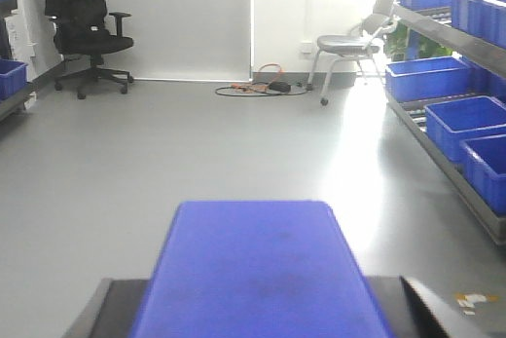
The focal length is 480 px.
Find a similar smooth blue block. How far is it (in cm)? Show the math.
Position in the image: (260, 330)
Edges: (137, 315), (382, 315)
Size in the image = 382 - 137 = 245 px
Physical size ~ 3.9 cm
Depth = focal length * physical size / size in the image = 480 * 3.9 / 245 = 7.6 cm
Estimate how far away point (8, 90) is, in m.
2.85
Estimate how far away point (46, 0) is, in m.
3.47
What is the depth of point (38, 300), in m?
1.59
